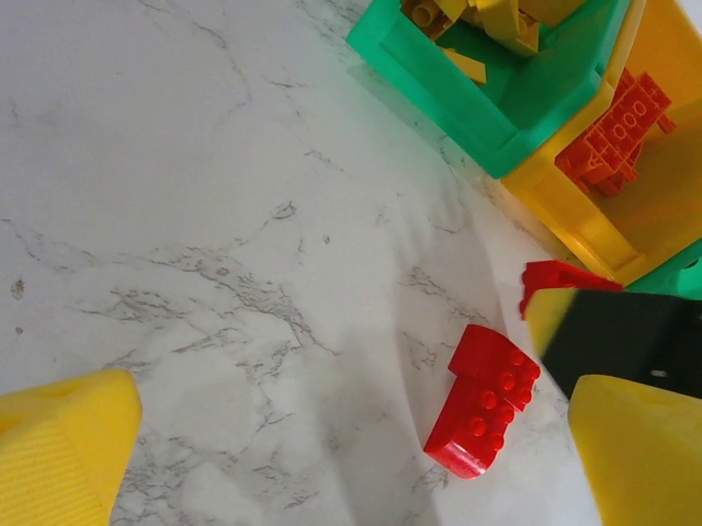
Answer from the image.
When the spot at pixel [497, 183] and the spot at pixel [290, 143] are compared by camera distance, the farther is the spot at pixel [497, 183].
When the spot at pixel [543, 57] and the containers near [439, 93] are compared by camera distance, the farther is the spot at pixel [543, 57].
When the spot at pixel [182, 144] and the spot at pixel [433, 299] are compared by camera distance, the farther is the spot at pixel [433, 299].
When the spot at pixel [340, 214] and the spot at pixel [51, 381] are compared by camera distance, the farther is the spot at pixel [340, 214].
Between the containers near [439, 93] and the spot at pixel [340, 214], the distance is 8.5 centimeters.
